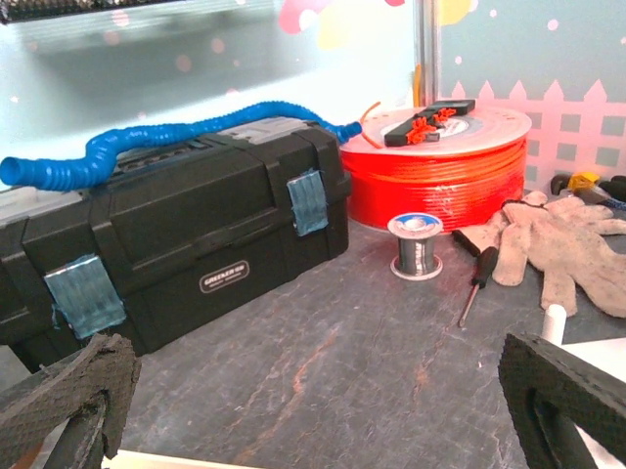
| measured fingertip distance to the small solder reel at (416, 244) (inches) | 15.1 |
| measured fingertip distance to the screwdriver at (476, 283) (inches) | 15.4 |
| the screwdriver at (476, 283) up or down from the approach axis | down |
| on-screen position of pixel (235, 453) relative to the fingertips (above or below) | below |
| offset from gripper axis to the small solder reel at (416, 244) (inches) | right: 4.4 and down: 5.2 |
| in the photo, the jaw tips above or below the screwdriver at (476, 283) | below |
